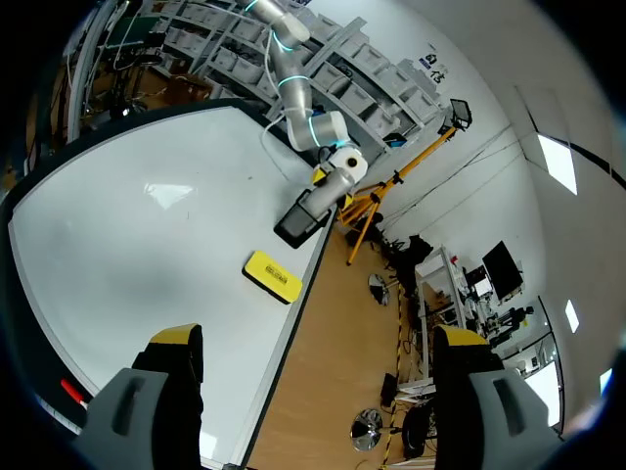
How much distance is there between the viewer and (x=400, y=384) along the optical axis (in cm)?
142.1

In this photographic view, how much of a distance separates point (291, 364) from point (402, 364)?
4.152ft

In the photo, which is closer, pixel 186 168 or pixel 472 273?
pixel 186 168

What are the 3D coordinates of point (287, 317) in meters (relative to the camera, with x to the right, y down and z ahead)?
(-0.057, 0.142, 0.356)

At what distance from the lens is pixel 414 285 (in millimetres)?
1790

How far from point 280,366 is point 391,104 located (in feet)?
6.743

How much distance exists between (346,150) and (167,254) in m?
0.417

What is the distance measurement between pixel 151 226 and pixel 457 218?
10.323ft

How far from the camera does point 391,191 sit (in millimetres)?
2480

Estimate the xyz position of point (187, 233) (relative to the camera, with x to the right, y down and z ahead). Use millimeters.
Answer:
(-229, -11, 309)

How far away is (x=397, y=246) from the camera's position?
2.898m

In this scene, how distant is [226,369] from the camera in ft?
0.761

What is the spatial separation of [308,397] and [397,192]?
241.1cm

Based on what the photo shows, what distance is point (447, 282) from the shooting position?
3.166 meters

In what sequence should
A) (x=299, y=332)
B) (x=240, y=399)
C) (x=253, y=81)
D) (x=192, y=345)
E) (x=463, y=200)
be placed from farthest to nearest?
(x=463, y=200), (x=253, y=81), (x=299, y=332), (x=240, y=399), (x=192, y=345)

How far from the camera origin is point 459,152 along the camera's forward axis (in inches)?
76.19

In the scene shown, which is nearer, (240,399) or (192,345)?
(192,345)

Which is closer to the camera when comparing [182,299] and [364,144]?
[182,299]

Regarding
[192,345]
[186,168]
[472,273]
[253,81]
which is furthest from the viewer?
[472,273]

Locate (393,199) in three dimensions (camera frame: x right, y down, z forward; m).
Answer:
(0.987, -0.529, 2.533)

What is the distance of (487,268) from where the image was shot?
177.5 cm

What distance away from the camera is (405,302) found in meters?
2.349

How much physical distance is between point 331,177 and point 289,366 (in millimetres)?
1131
